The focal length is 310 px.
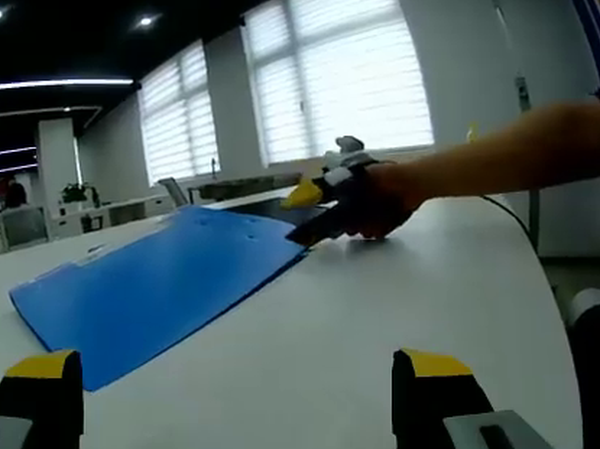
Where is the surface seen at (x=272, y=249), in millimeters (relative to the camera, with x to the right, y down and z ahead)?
(-36, 32, 399)

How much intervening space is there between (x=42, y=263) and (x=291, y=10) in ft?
9.788

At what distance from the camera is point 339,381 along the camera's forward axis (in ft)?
0.525

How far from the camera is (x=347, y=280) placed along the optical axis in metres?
0.312

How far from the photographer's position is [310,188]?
36.9 centimetres

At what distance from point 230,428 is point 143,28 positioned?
4.060m

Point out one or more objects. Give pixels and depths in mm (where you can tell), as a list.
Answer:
- white table [360, 324]: 224 mm
- blue folder [151, 288]: 283 mm
- dark folder [266, 211]

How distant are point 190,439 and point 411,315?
17.9 centimetres

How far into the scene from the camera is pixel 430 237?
427 millimetres

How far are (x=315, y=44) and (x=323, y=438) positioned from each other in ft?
9.571

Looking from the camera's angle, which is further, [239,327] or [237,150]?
[237,150]

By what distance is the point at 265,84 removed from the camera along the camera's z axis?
9.439 feet

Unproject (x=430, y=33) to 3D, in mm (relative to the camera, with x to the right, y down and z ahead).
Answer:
(1105, -1445, 1904)

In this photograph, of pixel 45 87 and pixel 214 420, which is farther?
pixel 45 87

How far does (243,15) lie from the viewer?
2.747 meters

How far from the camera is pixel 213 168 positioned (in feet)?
11.785

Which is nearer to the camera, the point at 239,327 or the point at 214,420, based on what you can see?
the point at 214,420

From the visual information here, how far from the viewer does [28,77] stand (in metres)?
2.585
